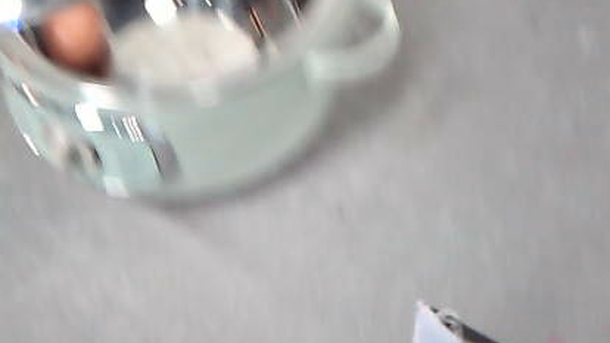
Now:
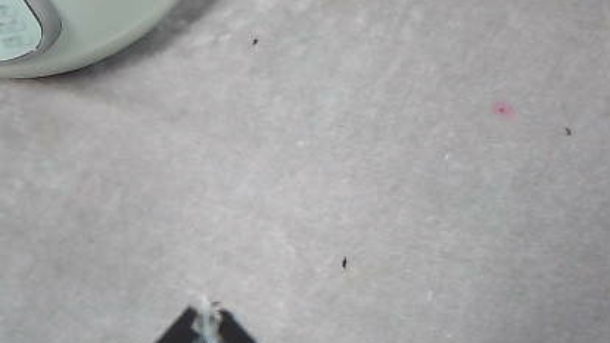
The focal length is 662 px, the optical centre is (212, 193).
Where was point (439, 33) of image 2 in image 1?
[514, 254]
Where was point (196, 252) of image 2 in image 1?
out of view
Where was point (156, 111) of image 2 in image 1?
[235, 254]
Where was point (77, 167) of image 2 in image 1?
[151, 288]
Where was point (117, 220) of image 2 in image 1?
out of view
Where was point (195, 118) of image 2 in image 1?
[269, 272]
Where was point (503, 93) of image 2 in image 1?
[560, 333]
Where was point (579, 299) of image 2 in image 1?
out of view
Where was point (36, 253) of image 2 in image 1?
out of view
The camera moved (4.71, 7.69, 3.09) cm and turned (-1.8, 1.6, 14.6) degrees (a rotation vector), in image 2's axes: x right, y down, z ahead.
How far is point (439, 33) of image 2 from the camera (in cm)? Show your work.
Match in image 1: (514, 254)
Lens distortion: small
With the camera's turn undone = (514, 254) rotated by (1.8, -1.6, -14.6) degrees = (495, 158)
Parallax in y = 158 - 33 = 125 px
Pixels from centre = 158 - 193 = -35 px
Depth = (focal length * move down - pixels from centre * move ahead) / parallax = (662 * 7.69 - (-35) * 3.09) / 125 = (5090.78 - (-108.15)) / 125 = 5198.93 / 125 = 41.6 cm
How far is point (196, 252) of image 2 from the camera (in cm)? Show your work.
Match in image 1: out of view, so can't triangulate
Depth by eye ≈ 38.0 cm
